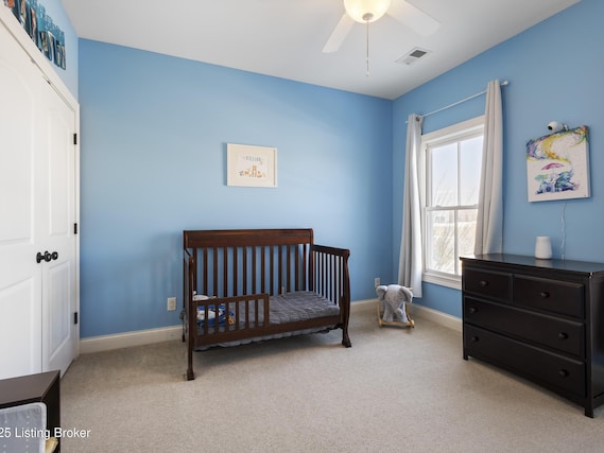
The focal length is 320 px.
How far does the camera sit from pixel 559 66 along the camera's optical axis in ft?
7.34

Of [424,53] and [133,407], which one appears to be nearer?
[133,407]

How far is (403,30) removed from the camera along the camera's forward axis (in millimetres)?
2448

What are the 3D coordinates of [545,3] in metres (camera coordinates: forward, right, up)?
(2.14, 1.66, 1.52)

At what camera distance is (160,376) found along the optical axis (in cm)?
225

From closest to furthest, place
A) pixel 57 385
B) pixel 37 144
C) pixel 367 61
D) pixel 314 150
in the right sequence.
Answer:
1. pixel 57 385
2. pixel 37 144
3. pixel 367 61
4. pixel 314 150

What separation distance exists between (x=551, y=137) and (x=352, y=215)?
6.44 ft

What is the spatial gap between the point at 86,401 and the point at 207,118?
7.72 ft

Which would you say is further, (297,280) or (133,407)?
(297,280)

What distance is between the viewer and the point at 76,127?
2.56m

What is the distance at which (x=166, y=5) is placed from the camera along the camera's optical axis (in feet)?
7.34

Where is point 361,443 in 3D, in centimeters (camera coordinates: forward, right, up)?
(151, 28, -103)

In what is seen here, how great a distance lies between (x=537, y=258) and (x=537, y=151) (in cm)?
80

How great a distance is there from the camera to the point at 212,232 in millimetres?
2926

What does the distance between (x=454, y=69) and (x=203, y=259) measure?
2.98 meters

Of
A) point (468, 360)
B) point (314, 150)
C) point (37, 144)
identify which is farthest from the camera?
point (314, 150)

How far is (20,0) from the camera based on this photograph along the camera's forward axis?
162 cm

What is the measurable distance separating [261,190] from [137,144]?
3.78ft

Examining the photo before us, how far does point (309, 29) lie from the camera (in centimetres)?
246

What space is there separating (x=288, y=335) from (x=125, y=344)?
4.62 feet

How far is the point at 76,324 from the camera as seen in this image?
259 centimetres

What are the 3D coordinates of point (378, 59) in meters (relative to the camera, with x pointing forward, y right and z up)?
(2.93, 0.70, 1.53)

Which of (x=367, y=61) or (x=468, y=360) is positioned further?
(x=367, y=61)
